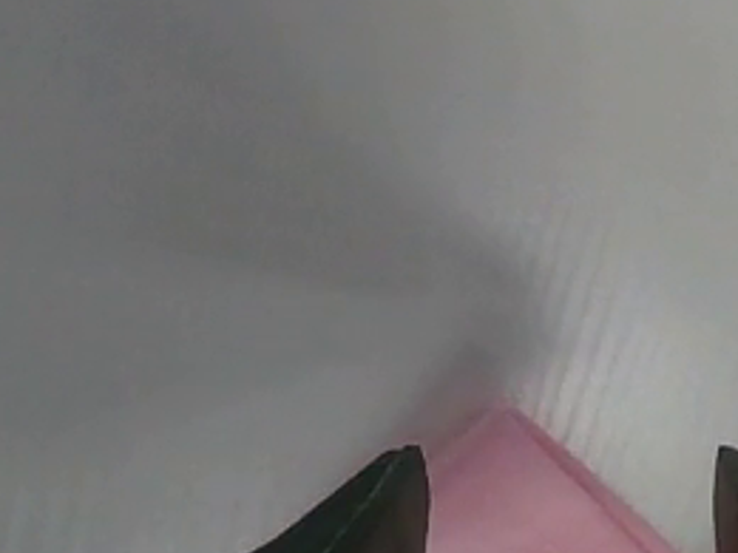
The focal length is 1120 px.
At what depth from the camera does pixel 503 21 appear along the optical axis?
168 millimetres

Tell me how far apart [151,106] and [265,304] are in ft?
0.105

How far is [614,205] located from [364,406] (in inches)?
2.00

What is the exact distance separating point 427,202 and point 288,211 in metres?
0.021

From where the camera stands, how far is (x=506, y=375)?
0.179 meters

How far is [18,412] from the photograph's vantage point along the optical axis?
0.554 ft

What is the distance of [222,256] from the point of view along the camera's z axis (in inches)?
6.64

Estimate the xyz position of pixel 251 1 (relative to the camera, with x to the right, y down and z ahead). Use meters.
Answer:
(-0.016, -0.038, 0.162)

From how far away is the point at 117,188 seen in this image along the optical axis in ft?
0.541

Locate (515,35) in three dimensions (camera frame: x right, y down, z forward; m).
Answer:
(0.022, -0.036, 0.168)

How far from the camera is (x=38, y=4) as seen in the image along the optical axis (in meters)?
0.159

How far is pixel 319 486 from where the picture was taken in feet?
0.582

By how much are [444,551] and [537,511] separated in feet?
0.055

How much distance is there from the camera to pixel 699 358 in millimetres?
184

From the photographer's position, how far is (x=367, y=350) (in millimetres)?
174

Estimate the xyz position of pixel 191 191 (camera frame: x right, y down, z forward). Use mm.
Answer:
(-24, -12, 166)

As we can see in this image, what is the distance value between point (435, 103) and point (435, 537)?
6.9 cm

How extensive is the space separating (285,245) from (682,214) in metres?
0.064
